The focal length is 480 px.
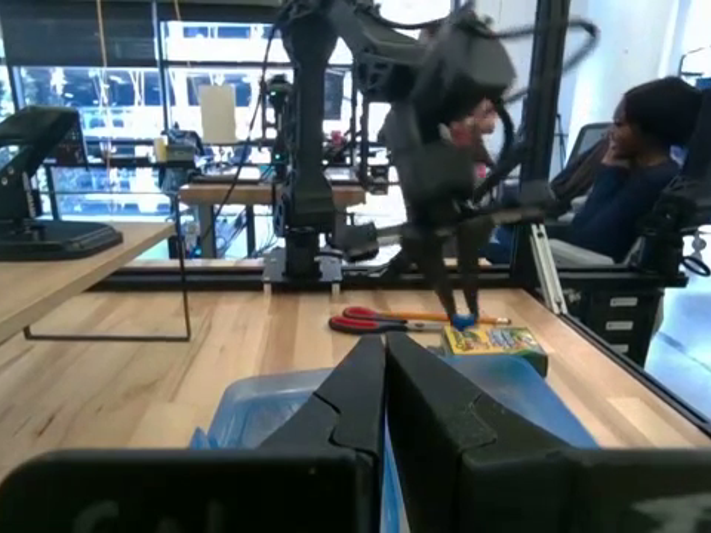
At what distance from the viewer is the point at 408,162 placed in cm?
40.6

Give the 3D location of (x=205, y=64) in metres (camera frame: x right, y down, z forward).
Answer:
(-1.062, -1.425, 3.341)

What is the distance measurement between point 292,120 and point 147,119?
3.144 meters

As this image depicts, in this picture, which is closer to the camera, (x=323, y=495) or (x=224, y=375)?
(x=323, y=495)

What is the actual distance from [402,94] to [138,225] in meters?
0.301

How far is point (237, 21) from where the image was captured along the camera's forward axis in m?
3.290

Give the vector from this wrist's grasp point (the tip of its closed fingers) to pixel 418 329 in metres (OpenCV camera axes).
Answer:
(0.076, 0.063, 0.525)

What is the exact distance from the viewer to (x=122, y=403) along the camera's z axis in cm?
45.3

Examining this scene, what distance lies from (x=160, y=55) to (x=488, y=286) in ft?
10.890

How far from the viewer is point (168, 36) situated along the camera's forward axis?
3.292 m

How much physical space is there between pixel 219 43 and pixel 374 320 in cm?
327.2

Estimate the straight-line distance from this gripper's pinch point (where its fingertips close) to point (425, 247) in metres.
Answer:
0.302

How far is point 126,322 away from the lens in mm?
635

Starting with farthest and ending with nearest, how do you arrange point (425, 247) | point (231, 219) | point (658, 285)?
point (231, 219) → point (658, 285) → point (425, 247)

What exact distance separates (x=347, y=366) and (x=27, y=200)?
47.6cm

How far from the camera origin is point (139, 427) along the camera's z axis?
16.45 inches

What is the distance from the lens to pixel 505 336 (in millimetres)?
550

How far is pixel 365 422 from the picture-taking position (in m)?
0.066

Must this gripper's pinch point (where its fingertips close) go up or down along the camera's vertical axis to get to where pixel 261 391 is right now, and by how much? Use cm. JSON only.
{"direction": "down", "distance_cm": 9.9}

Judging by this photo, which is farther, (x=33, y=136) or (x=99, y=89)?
(x=99, y=89)

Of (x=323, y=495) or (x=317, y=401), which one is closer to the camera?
(x=323, y=495)

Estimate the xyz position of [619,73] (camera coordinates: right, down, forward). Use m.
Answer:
(1.911, -1.400, 3.542)

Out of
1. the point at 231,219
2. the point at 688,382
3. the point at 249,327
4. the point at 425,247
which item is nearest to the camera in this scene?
the point at 425,247

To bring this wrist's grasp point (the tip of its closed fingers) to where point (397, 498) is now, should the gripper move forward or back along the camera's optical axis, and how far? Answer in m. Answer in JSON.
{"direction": "forward", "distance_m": 0.214}

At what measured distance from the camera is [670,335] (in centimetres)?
275.4

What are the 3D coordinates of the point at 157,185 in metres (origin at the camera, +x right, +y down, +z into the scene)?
(-1.374, -0.559, 3.272)

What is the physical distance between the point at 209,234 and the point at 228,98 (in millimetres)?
985
